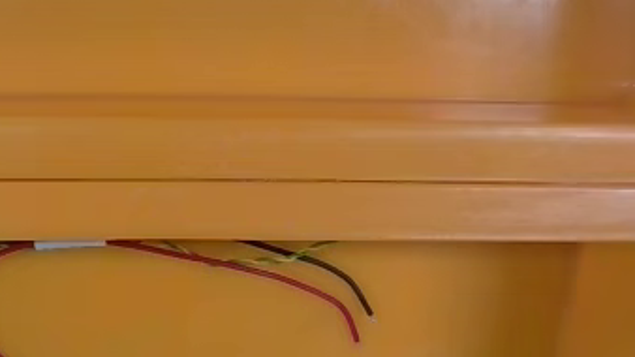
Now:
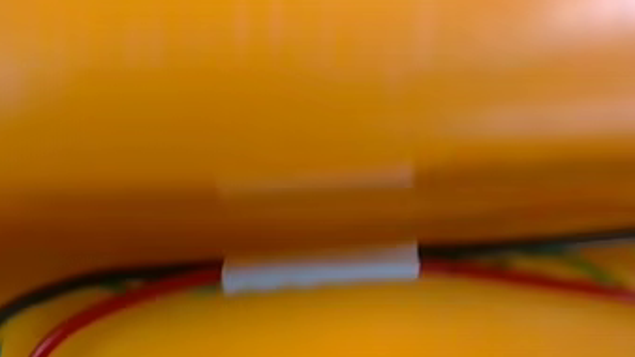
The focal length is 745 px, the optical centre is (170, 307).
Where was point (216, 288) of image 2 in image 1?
[33, 248]
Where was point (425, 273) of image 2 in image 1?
[111, 246]
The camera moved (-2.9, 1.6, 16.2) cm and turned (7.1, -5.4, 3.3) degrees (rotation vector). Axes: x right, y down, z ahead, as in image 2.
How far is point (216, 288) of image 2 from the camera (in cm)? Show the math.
Same point in image 1: (33, 248)
Lens distortion: small
Corrected for the turn = (33, 248) rotated by (-7.1, 5.4, -3.3) degrees = (104, 347)
Parallax in x = 104 - 216 = -112 px
Pixels from centre = 104 - 170 = -66 px
Depth = (focal length * move right - pixels from centre * move ahead) / parallax = (745 * (-2.9) - (-66) * 16.2) / (-112) = (-2160.5 - (-1069.2)) / (-112) = -1091.3 / (-112) = 9.7 cm
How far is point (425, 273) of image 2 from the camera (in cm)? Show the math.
Same point in image 1: (111, 246)
Lens distortion: small
Corrected for the turn = (111, 246) rotated by (-7.1, 5.4, -3.3) degrees = (181, 340)
Parallax in x = 181 - 425 = -244 px
Pixels from centre = 181 - 170 = 11 px
Depth = (focal length * move right - pixels from centre * move ahead) / parallax = (745 * (-2.9) - 11 * 16.2) / (-244) = (-2160.5 - 178.2) / (-244) = -2338.7 / (-244) = 9.6 cm
